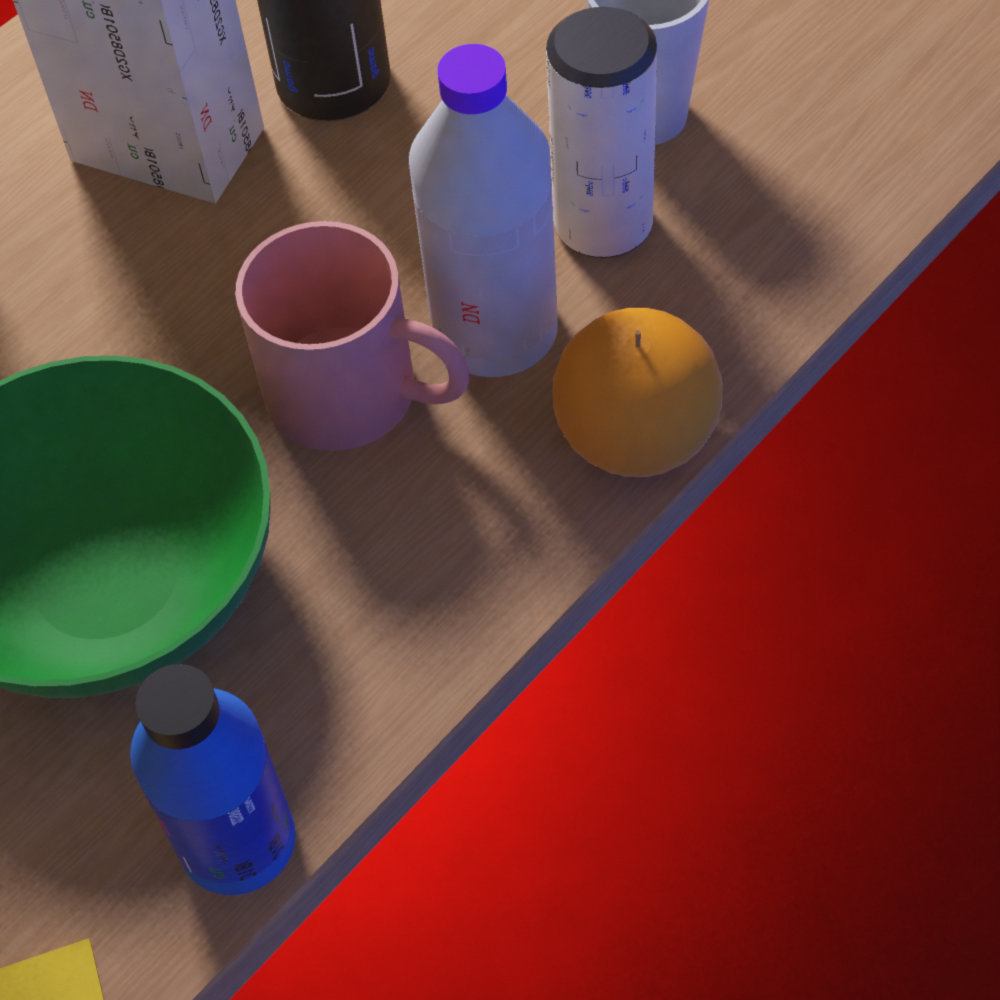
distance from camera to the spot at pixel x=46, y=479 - 93.1 cm
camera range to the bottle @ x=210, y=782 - 73.9 cm
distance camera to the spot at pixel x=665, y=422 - 87.4 cm
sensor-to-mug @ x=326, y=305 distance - 96.7 cm
